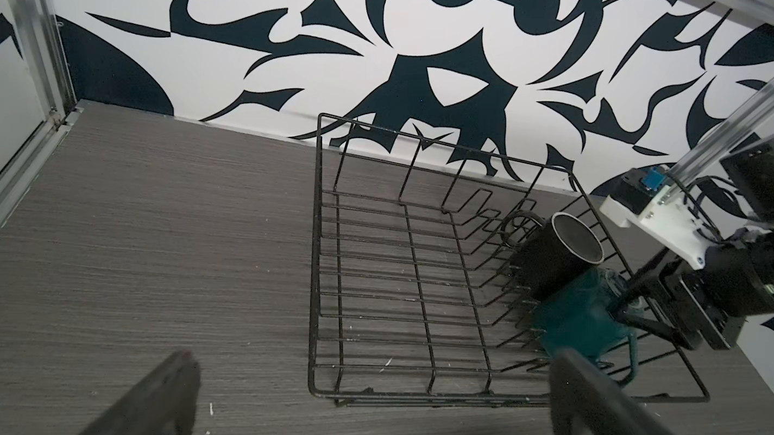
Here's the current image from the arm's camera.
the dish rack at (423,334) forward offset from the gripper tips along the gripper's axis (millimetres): 258
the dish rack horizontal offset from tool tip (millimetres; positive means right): 72
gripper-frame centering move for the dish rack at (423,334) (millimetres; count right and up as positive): (72, -295)
